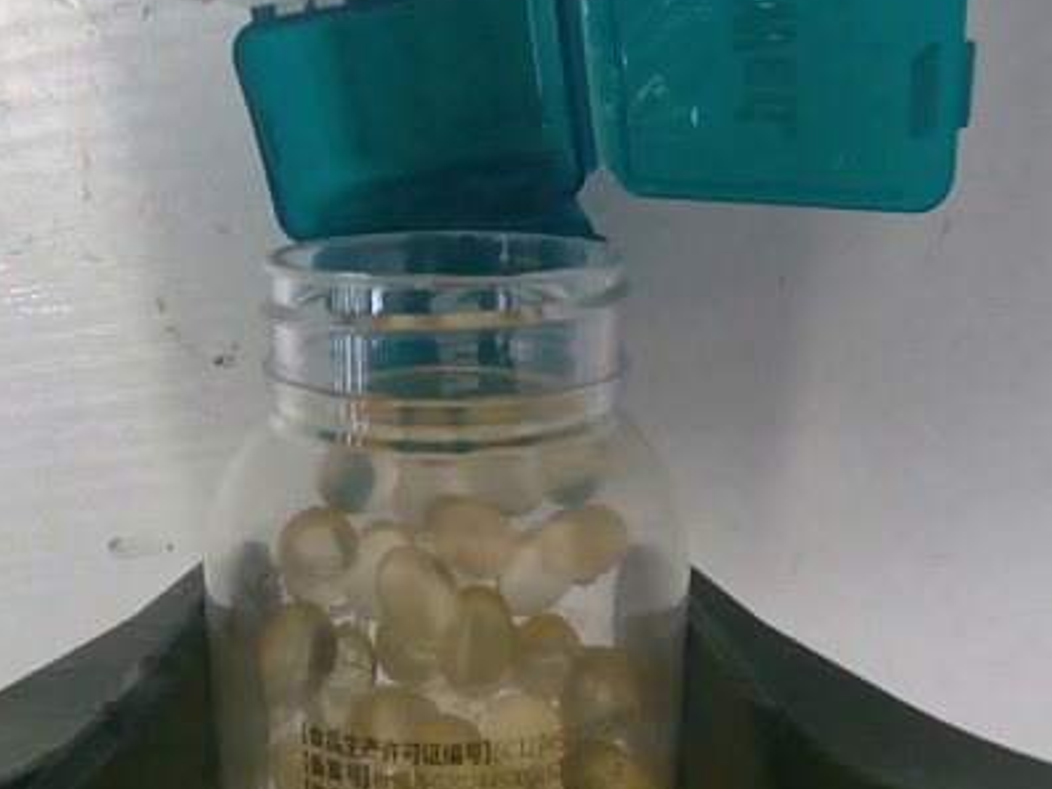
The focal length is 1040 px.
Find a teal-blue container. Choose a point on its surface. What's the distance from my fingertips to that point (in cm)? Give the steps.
Where the fingertips would meet: at (451, 555), depth ≈ 14.9 cm
Teal-blue container: at (421, 94), depth ≈ 12.0 cm
Forward = object depth − fingertip depth = 12.0 − 14.9 = -2.9 cm
Right of the fingertips ≈ -0.3 cm
Down from the fingertips ≈ -5.7 cm
Distance = √(forward² + right² + down²) = √((-2.9)² + (-0.3)² + (-5.7)²) = 6.4 cm
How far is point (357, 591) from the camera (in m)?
0.094
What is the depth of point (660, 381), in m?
0.164
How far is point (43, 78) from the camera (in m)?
0.139
